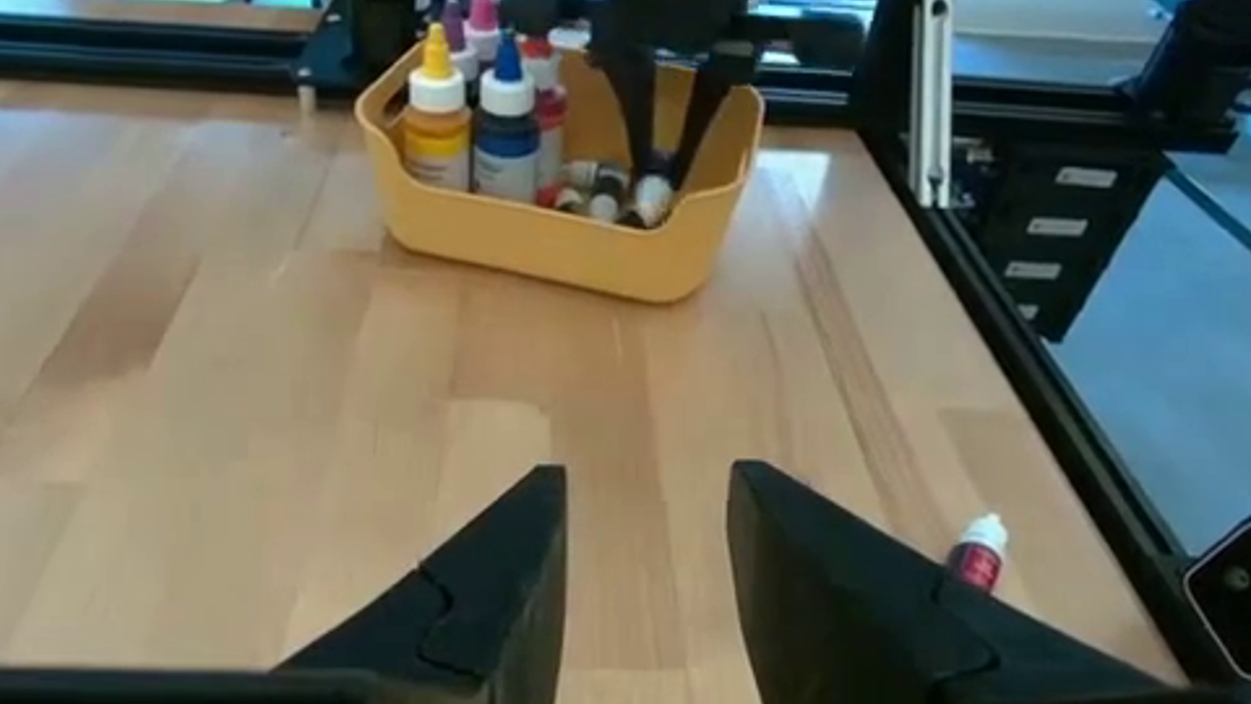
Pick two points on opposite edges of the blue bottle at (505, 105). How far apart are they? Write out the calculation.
Real size ≈ 8.1 cm
Endpoints: (505, 35), (505, 196)
Size in pixels = 196 − 35 = 161 px
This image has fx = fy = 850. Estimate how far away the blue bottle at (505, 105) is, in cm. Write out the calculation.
Distance = focal length × real size / size in pixels = 850 × 8.1 / 161 = 42.8 cm
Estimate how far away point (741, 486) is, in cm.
9.8
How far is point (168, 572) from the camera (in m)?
0.31
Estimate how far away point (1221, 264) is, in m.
2.13
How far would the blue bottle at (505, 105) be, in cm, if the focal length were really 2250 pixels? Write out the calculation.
Distance = focal length × real size / size in pixels = 2250 × 8.1 / 161 = 113.2 cm
